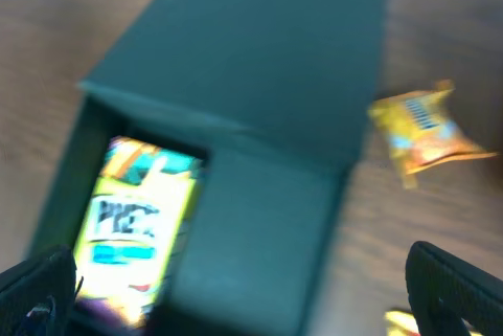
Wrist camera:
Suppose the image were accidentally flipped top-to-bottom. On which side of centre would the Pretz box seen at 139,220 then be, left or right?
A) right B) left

B) left

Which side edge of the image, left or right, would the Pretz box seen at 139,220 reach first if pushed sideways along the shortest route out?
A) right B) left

B) left

